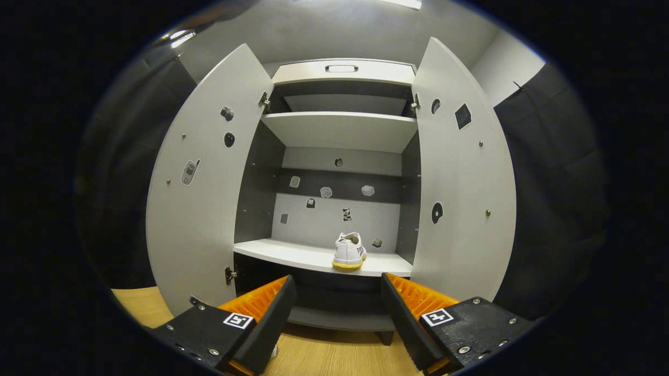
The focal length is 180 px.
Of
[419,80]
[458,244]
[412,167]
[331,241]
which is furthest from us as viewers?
[331,241]

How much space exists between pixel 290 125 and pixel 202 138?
0.324m

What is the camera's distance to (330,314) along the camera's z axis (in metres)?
0.385

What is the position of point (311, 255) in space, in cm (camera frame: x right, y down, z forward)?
(-6.9, 22.5, 48.4)

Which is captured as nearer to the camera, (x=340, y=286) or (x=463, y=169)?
(x=463, y=169)

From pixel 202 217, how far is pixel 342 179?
542mm

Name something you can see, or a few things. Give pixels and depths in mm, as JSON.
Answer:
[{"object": "cabinet", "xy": [340, 133], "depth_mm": 590}, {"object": "shelf", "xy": [290, 255], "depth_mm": 445}]

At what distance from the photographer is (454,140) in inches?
9.39

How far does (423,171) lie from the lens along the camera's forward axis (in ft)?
1.252

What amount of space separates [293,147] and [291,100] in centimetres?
24.1

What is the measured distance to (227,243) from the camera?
383 millimetres

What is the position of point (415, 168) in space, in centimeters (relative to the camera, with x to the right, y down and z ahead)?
(25.0, -6.8, 50.4)

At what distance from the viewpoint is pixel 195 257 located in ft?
0.850

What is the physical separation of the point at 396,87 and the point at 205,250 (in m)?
0.751

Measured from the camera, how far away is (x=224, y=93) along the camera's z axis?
0.292 m

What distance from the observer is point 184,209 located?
0.793 ft

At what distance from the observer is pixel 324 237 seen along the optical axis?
0.683 metres

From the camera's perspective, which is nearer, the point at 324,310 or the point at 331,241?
the point at 324,310
